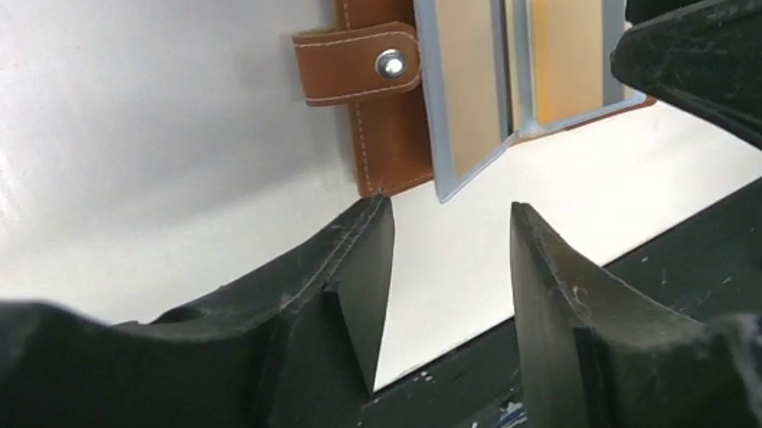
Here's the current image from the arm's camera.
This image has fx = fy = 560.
side-to-side offset of the card holder at (347, 69) from fingertips
[A] 31 mm to the right
[B] 31 mm to the left
-> [B]
What's the remaining forward stroke to the card holder at (347, 69)?
[A] 5 mm
[B] 10 mm
[C] 21 mm
[D] 46 mm
-> [D]
